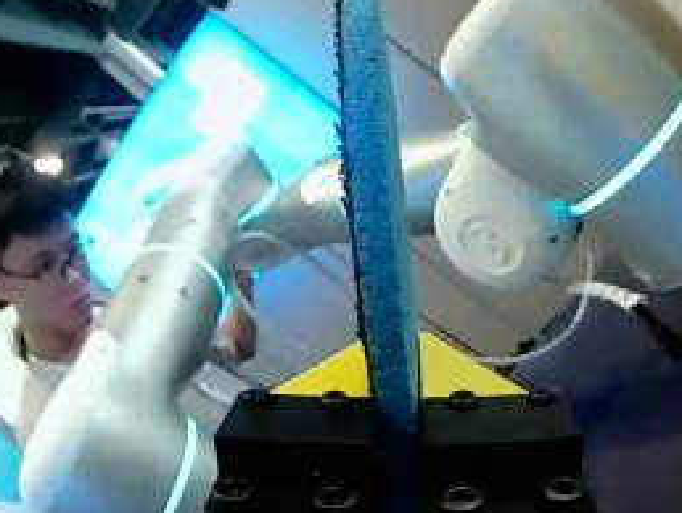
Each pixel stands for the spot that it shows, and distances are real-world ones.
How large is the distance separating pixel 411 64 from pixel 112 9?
6.852 meters

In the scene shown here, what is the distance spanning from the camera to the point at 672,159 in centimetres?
23.3

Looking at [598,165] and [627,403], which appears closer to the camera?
[598,165]

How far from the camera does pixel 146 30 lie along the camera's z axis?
7510 mm

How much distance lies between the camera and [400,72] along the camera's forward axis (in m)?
1.855

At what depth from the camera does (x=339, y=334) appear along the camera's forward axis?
2075mm

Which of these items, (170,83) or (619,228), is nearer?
(619,228)

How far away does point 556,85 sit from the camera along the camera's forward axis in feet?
0.785

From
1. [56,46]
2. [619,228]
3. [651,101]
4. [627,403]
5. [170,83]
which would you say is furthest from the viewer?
[56,46]

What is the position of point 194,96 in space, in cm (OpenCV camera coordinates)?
(-47.0, -48.5, 166.4)

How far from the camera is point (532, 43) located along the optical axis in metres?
0.238

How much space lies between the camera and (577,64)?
0.235 m

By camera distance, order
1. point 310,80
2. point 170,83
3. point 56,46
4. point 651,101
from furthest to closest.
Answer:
point 56,46 > point 310,80 > point 170,83 > point 651,101

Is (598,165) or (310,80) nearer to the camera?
(598,165)

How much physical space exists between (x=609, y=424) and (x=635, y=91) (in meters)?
0.574

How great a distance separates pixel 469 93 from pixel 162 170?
64.07 inches

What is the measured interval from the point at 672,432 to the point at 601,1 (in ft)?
1.745

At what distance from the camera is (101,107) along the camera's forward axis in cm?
757.2

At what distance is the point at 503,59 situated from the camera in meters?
0.246

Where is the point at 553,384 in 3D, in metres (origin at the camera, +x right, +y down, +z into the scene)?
(0.334, 0.220, 0.844)

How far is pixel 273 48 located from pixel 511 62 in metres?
1.779

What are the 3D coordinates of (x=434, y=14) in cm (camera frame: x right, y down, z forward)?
(30.8, -79.9, 170.8)

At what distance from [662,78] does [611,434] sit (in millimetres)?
563
